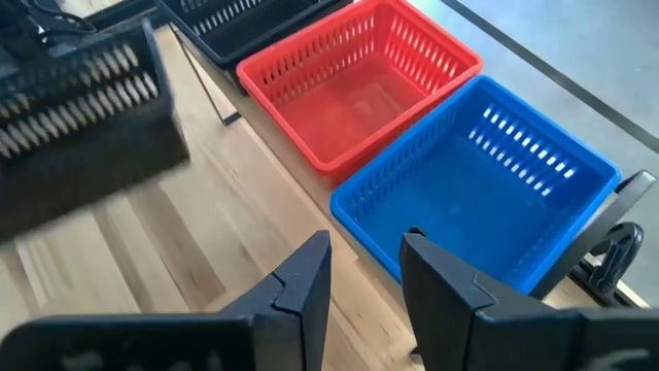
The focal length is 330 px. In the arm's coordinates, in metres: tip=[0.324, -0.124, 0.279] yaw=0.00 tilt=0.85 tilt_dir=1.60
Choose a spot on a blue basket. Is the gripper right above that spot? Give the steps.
Blue basket: pixel (479, 176)
Spot straight below the gripper: (353, 327)
Error right in the picture ≈ 0.104 m
Error up in the picture ≈ 0.103 m
Picture right, in the arm's axes = (cos(yaw), sin(yaw)) = (cos(0.00), sin(0.00)) = (1.000, 0.000)
Picture up, in the arm's axes = (-sin(yaw), cos(yaw)) = (0.000, 1.000)
Move = error right × picture right + error up × picture up = 0.104 × (1.000, 0.000) + 0.103 × (0.000, 1.000) = (0.104, 0.103) m
Target = tip + move = (0.324, -0.124) + (0.104, 0.103) = (0.428, -0.021) m
Distance to move = √(0.104² + 0.103²) = 0.146 m
Lined up (within 0.02 m)? 0.146 ≥ 0.02, so no
